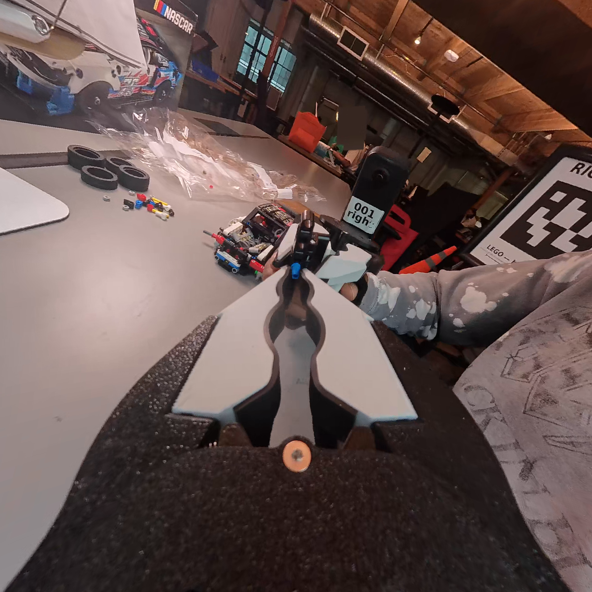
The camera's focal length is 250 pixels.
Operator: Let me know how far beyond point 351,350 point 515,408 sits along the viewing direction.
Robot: 168 mm
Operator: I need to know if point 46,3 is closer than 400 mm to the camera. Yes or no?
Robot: yes
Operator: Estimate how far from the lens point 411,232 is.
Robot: 1204 mm
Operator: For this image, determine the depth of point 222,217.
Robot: 479 mm
